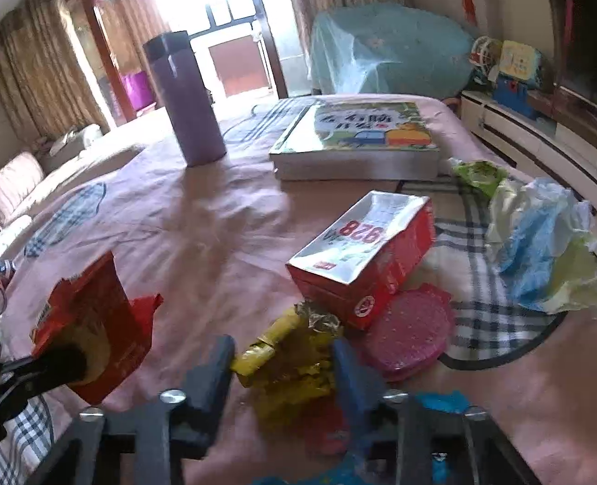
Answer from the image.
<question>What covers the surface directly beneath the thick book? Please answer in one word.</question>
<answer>Tablecloth</answer>
<question>depth from camera for the thick picture book near (358, 141)
Use inches.</question>
<answer>9.9 inches.</answer>
<question>Tell me the distance between the camera and the crumpled yellow wrapper near (289, 367). Use inches.</question>
<answer>4.4 inches.</answer>
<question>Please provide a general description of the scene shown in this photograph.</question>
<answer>The photograph shows a table covered with a pink cloth with checked patches, in what appears to be a living room. Various items rest on the table, including a tall purple flask, a thick book, a red and white box and several crumpled wrappers, with black gripper parts visible in the foreground. Curtains, a bright doorway and a low cabinet can be seen in the background.</answer>
